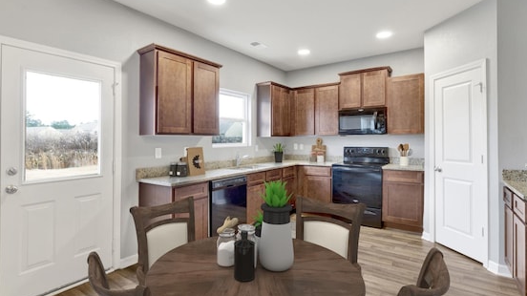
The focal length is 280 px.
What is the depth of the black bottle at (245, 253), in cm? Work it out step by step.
Endpoints: (244, 230), (244, 282)
Actual size ≈ 21.6 cm
Size in pixels = 282 − 230 = 52 px
Depth = focal length × actual size / size in pixels = 280 × 21.6 / 52 = 116.3 cm
